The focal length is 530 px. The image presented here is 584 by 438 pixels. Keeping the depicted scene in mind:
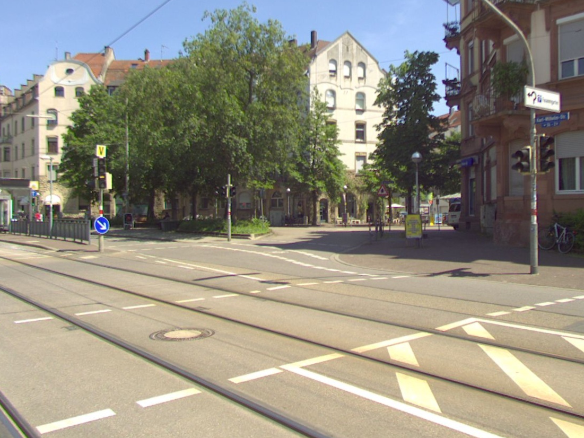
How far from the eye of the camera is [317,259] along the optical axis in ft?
59.5

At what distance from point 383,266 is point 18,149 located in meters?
72.6

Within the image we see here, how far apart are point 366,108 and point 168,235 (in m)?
30.3

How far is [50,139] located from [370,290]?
66.4 m

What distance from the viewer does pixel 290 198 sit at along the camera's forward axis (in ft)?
172

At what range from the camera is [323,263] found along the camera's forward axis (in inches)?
664

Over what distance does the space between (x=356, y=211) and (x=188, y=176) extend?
25.8m

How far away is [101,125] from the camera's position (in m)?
47.4

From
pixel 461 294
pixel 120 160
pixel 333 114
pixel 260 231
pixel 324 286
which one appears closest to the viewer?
pixel 461 294

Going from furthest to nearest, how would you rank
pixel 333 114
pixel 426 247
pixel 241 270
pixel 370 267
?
pixel 333 114 → pixel 426 247 → pixel 370 267 → pixel 241 270

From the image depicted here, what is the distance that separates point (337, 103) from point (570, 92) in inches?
1640

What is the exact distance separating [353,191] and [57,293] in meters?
49.3

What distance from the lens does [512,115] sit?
57.9 feet

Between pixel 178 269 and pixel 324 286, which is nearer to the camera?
pixel 324 286

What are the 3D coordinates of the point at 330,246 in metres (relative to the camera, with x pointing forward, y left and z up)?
(24.65, -1.81, -1.23)

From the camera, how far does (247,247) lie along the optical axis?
23.9 metres

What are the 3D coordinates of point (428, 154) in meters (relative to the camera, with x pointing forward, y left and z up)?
(24.56, -6.43, 2.95)

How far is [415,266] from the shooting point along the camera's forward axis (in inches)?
581

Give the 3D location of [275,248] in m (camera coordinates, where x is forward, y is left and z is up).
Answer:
(23.02, 0.71, -1.25)

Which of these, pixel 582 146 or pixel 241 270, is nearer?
pixel 241 270

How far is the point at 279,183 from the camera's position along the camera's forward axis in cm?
5848

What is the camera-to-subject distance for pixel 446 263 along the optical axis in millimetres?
15036
